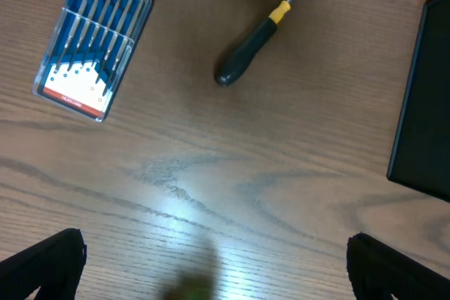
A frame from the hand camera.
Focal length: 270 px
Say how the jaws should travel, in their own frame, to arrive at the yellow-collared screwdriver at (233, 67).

In the end effector's own frame, reaching the yellow-collared screwdriver at (233, 67) takes a move of 1.5 centimetres right, 3.0 centimetres up and 19.1 centimetres forward.

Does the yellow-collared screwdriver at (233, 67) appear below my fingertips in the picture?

No.

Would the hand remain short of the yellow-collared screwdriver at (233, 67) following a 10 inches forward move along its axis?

no

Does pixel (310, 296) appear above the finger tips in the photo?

No.

